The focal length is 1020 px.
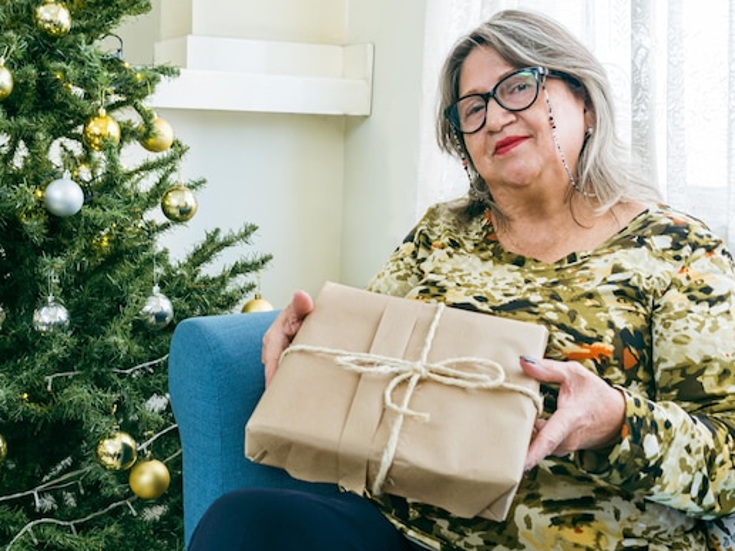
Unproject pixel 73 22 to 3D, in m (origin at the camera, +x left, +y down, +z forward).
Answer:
(0.51, -0.44, 1.77)

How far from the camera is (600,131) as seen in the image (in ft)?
5.00

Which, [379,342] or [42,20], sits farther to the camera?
[42,20]

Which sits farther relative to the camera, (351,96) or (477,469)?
(351,96)

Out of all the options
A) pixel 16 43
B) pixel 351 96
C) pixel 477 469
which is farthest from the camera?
pixel 351 96

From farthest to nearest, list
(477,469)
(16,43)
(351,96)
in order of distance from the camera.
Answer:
(351,96) > (16,43) > (477,469)

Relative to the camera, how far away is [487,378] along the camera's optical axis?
44.3 inches

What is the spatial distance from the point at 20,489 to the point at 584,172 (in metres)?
1.13

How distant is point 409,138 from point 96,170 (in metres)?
1.09

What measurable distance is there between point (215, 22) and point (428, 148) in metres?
0.73

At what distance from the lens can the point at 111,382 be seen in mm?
1784

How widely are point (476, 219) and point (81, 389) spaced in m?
0.71

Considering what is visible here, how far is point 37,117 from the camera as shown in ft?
5.64

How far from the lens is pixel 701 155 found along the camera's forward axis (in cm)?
177

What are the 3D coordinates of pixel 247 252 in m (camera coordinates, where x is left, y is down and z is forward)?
(0.34, -0.06, 2.83)

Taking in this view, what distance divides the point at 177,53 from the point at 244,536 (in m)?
1.86

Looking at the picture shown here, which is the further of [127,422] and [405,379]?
[127,422]

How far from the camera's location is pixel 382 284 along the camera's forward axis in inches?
65.1

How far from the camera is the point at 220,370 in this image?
1.45 meters

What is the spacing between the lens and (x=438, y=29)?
2.44 m

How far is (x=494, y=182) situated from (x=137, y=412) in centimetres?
75

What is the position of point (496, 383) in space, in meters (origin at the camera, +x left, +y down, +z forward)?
(-0.14, 0.12, 1.12)

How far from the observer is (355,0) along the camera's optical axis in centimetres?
289
